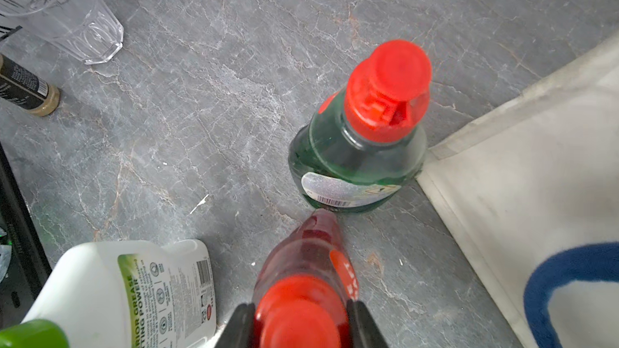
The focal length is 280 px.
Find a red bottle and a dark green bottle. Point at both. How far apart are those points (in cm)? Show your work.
Red bottle: at (305, 286), depth ≈ 8.3 cm
Dark green bottle: at (357, 152), depth ≈ 12.1 cm
Offset across the image ≈ 4.5 cm
Depth offset = 12.1 − 8.3 = 3.8 cm
Straight-line distance = √(offset across the image² + depth offset²) = √(4.5² + 3.8²) = 5.9 cm
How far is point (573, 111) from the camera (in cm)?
13.1
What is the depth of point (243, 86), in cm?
32.1
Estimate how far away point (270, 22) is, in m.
0.339
